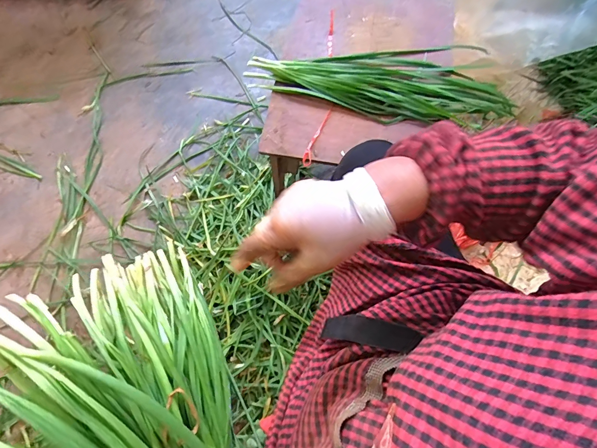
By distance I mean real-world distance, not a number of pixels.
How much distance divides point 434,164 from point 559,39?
935 millimetres

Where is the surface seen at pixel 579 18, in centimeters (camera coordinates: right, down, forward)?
(71.7, -52.4, 88.0)

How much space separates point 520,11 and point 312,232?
1.080 metres

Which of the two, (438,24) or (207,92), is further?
(207,92)

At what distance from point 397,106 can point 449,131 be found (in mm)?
355

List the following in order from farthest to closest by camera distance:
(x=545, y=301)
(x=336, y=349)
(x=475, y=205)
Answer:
(x=336, y=349) → (x=475, y=205) → (x=545, y=301)

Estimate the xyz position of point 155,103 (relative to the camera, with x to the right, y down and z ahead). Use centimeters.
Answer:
(-40.8, -34.2, 98.2)

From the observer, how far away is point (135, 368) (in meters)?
0.289

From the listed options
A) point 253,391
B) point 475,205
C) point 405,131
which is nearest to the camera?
point 475,205

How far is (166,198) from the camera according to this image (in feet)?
2.919

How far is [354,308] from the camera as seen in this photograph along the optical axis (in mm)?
486

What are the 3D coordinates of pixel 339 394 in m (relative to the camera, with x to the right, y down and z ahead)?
(0.043, 0.182, 0.369)

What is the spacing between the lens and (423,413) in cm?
22.3

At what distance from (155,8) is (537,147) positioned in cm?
118.5

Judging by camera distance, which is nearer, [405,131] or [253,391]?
[405,131]

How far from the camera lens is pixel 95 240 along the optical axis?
85.4cm

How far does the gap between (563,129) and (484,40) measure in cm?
74.6

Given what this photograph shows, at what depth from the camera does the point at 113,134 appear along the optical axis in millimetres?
947

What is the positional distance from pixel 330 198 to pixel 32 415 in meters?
0.265

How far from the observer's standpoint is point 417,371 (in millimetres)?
250

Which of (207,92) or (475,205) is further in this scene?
(207,92)

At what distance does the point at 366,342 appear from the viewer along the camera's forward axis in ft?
1.270

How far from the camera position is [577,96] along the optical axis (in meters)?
0.994
